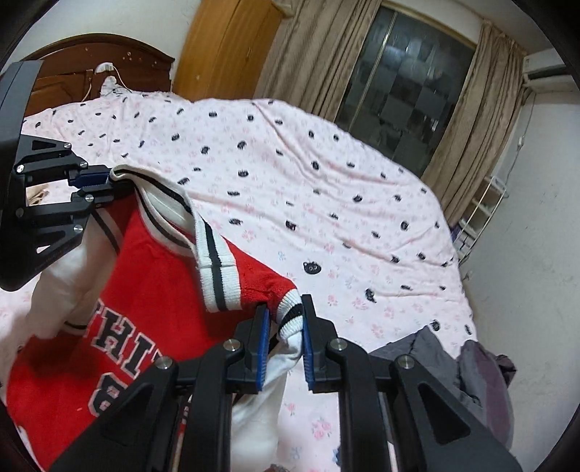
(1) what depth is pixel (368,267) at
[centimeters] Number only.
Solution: 47
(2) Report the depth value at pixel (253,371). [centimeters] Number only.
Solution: 7
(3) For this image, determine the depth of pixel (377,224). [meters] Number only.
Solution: 0.63
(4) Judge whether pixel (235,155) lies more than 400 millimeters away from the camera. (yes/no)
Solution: Yes.
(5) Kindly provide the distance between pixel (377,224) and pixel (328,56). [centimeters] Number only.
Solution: 169
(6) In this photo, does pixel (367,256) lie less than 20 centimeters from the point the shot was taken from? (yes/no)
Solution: No.
